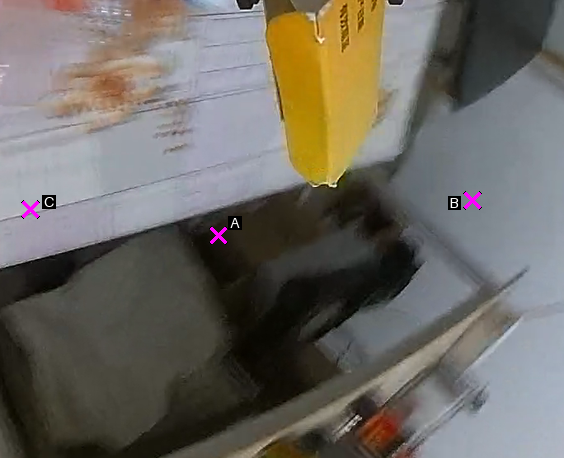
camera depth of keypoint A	1.30 metres.
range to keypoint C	0.48 metres.
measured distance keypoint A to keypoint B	1.04 metres.
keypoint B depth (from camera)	1.84 metres.
